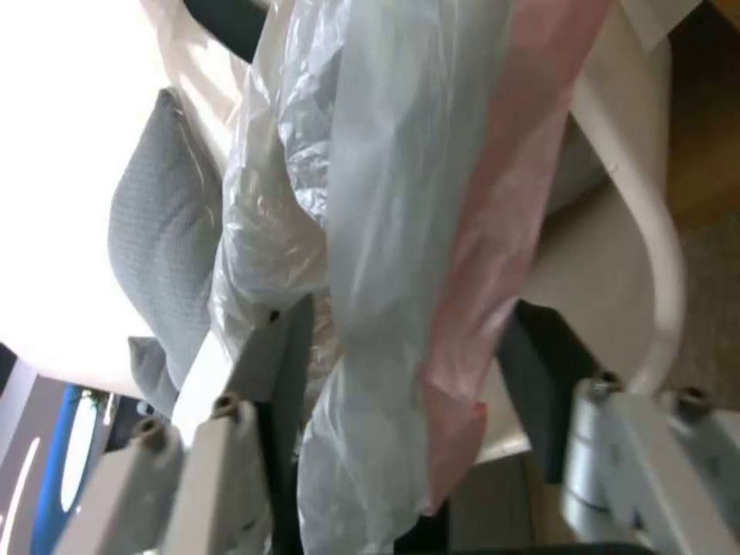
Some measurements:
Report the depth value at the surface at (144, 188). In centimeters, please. approximately 63.7 cm
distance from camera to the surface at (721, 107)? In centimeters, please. approximately 46.7 cm
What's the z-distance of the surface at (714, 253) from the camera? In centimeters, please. approximately 49.6 cm
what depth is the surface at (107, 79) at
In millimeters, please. approximately 762 mm
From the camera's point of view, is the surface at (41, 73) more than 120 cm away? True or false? false
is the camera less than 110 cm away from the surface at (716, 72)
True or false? true
